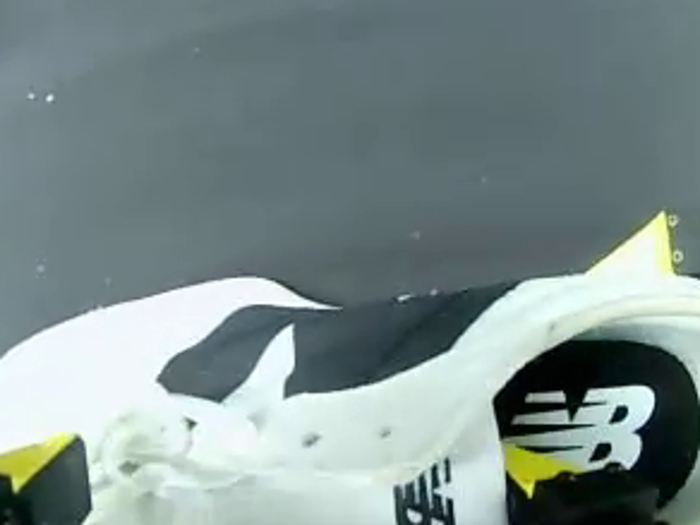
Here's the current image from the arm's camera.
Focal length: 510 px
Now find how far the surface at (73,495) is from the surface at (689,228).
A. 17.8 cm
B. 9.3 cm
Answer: A.
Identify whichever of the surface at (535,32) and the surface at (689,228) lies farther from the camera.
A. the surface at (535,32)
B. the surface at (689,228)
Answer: A.
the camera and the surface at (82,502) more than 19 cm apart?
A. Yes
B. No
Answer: B.
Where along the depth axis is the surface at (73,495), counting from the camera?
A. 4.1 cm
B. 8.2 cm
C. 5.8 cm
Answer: B.
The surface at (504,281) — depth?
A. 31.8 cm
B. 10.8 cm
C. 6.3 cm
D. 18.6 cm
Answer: D.
